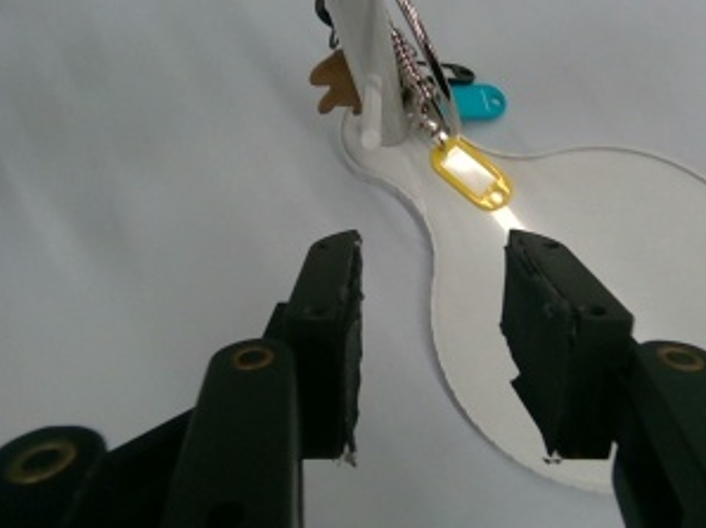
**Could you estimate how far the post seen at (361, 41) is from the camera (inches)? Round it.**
About 7 inches.

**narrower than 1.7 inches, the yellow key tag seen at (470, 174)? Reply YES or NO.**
YES.

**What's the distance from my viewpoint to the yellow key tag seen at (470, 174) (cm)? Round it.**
About 28 centimetres.

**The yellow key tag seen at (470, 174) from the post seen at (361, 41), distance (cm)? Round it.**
About 11 centimetres.

